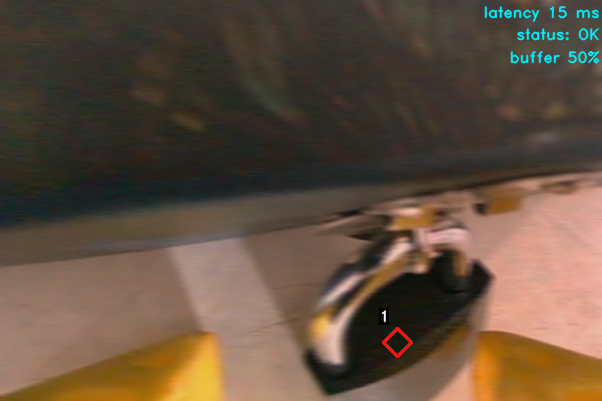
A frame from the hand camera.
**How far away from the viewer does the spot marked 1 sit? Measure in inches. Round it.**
Around 3 in

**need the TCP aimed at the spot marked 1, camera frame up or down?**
Up

